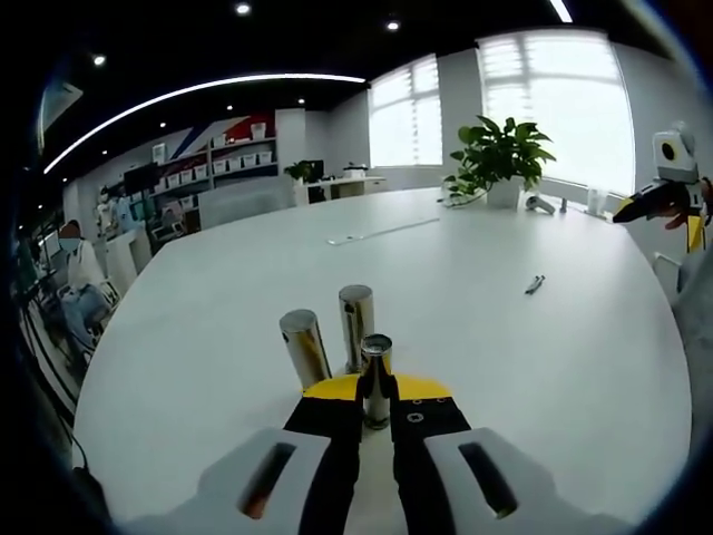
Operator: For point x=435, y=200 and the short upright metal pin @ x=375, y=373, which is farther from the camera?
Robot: Point x=435, y=200
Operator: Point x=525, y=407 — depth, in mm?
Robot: 110 millimeters
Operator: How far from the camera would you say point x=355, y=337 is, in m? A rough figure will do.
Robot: 0.14 meters
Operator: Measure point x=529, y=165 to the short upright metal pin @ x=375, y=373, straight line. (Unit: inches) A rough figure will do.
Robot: 35 inches
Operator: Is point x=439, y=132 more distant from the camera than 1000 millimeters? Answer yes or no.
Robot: Yes
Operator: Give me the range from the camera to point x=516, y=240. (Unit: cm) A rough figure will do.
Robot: 41 centimeters
